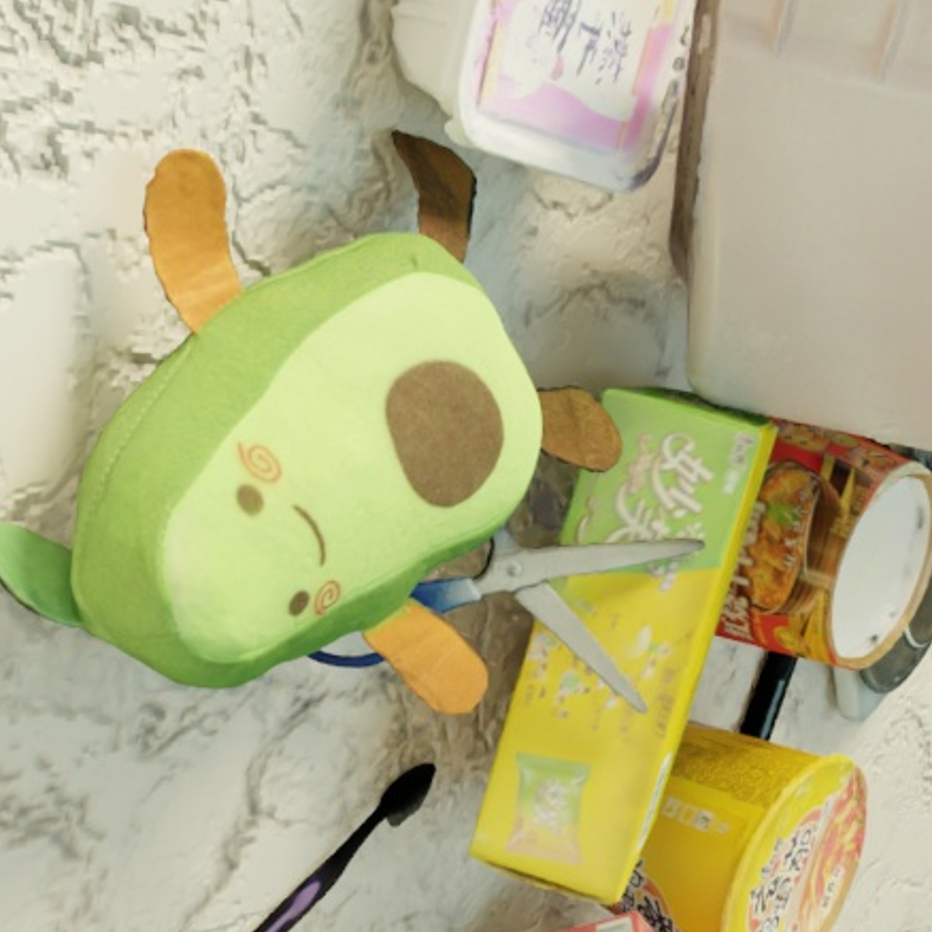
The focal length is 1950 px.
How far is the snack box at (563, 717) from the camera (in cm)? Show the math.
Opposite edges: (690, 397), (540, 884)
Real size ≈ 22.6 cm
Size in pixels = √((690 − 540)² + (884 − 397)²) = 510 px
Depth = focal length × real size / size in pixels = 1950 × 22.6 / 510 = 86.4 cm
